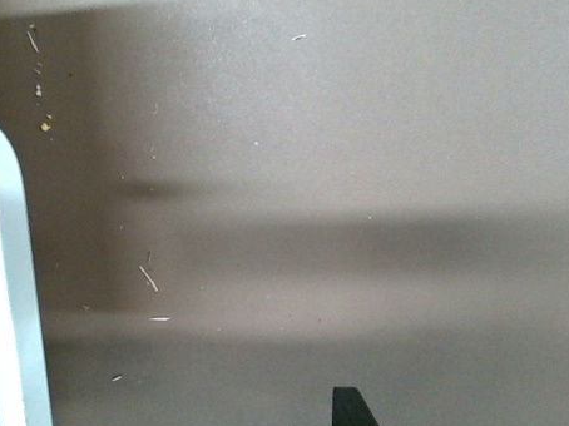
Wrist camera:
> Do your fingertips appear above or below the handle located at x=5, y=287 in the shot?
below
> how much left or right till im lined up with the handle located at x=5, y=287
left: 0.038 m
